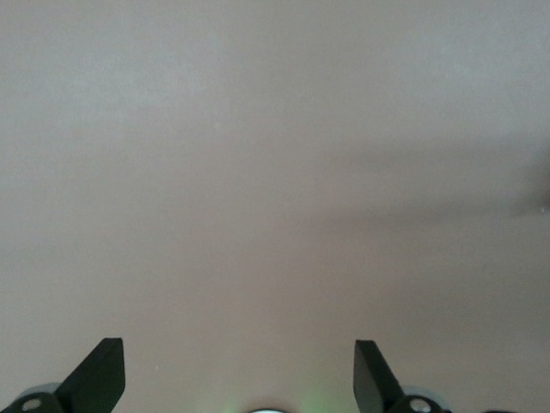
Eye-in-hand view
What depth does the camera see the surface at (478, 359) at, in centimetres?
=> 67.2 cm
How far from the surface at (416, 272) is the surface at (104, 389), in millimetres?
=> 586 mm
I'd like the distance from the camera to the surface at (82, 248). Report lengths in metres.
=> 0.625 m
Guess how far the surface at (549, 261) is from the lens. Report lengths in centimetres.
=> 63.8 cm
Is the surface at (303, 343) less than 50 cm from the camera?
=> no
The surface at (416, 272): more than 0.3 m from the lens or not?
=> yes
